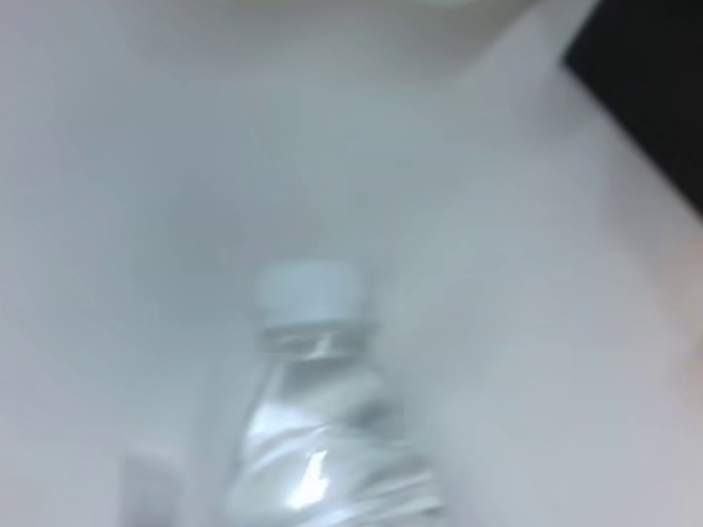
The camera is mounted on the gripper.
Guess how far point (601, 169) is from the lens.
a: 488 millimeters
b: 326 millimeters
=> b
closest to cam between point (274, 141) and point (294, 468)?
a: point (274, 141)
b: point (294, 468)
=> b
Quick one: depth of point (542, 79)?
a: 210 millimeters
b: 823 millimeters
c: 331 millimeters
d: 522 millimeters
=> c
